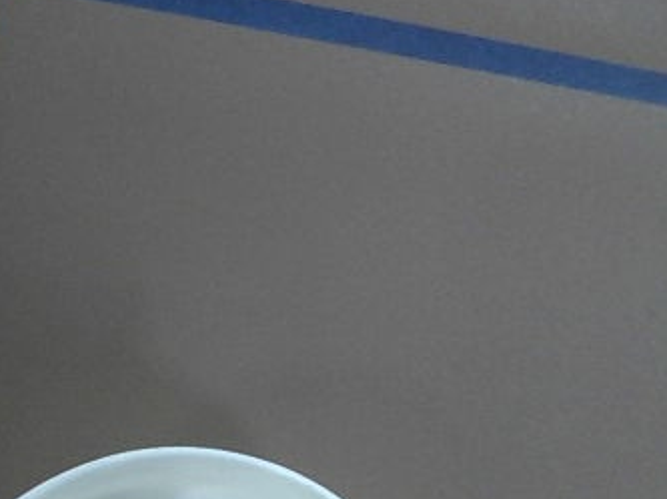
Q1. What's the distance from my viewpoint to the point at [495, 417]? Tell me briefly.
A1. About 265mm.

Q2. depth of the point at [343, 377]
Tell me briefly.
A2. Maybe 256mm.

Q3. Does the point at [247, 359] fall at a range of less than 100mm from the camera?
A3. No.

